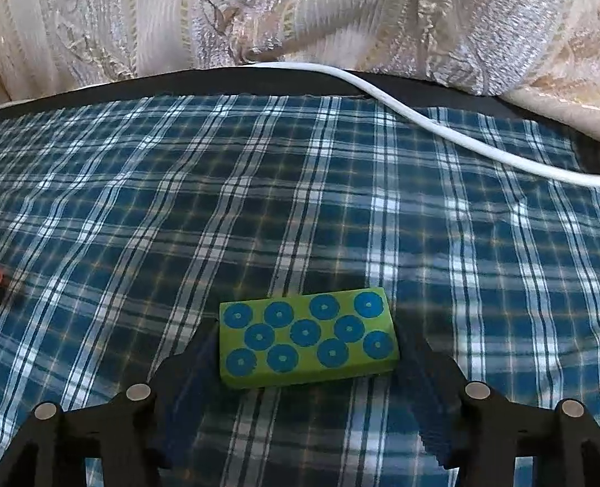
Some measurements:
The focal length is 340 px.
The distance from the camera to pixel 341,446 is 0.102 m.
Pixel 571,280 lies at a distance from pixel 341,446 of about 0.134 m.
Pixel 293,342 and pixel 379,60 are 0.218 m apart.
